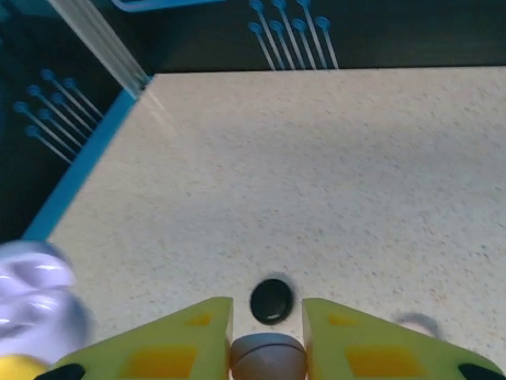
To line the gripper up with the pale earbud @ 268,364 in its own frame, it must move 3 mm down.
